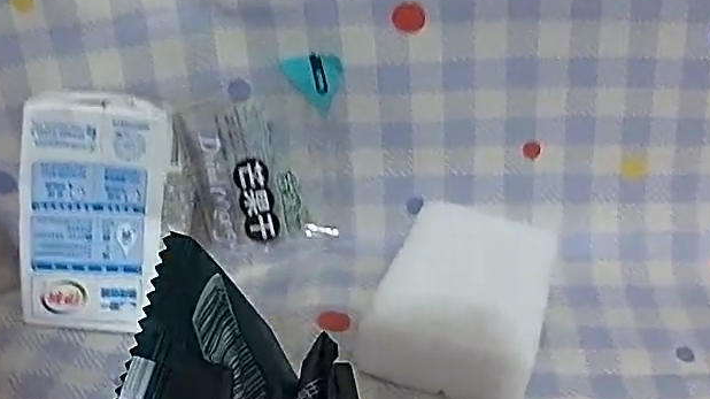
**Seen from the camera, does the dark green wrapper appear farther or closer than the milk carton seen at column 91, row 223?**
closer

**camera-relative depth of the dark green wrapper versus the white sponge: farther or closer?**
closer

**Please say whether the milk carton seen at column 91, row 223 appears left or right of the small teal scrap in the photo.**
left

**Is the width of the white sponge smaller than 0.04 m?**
no

